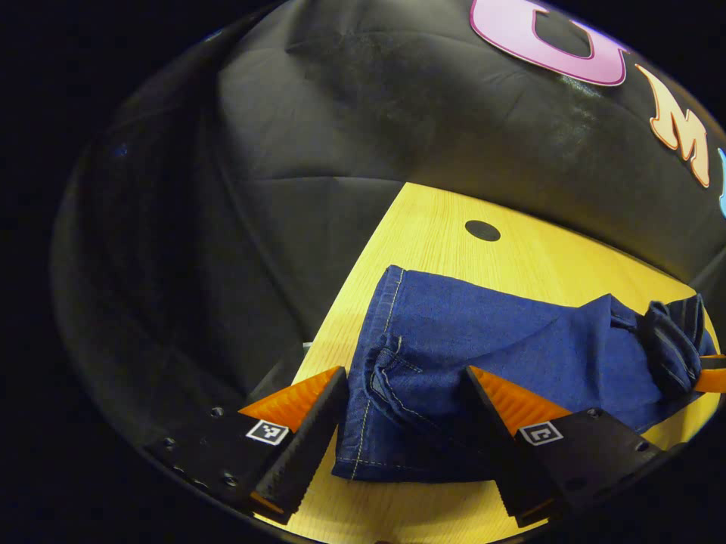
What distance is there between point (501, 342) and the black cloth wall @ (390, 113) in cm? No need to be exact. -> 37
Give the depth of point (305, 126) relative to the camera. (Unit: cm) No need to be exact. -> 33
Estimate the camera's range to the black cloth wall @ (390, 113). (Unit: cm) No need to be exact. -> 29
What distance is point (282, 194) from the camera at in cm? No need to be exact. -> 43
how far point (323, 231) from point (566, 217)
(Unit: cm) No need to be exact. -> 46
